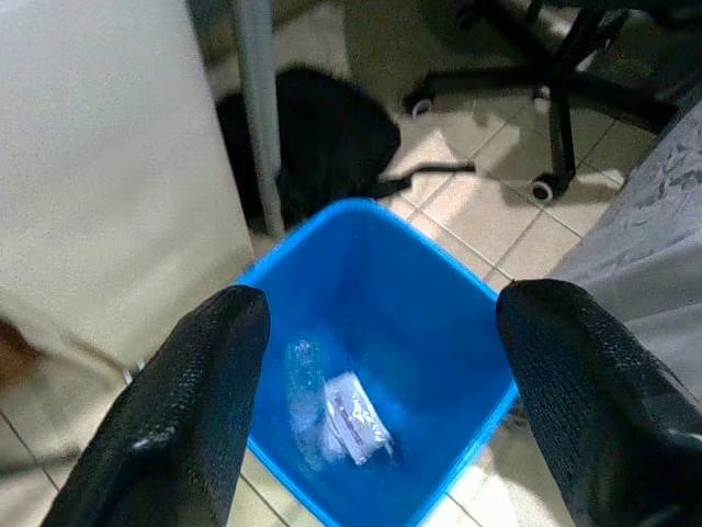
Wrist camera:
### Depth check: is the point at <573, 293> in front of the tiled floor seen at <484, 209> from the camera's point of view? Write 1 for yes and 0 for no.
1

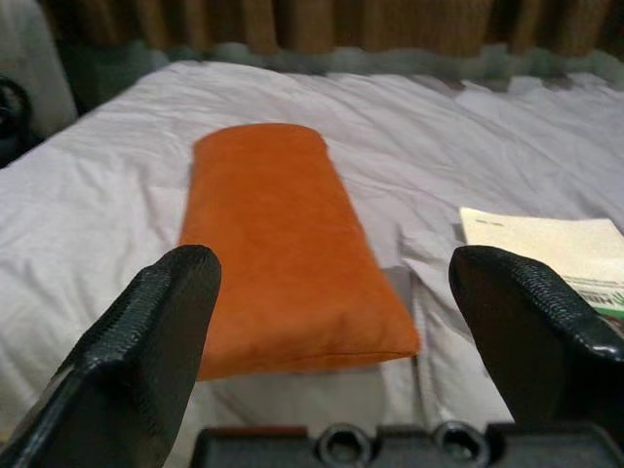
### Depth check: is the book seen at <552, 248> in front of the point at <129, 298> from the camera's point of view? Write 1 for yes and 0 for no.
0

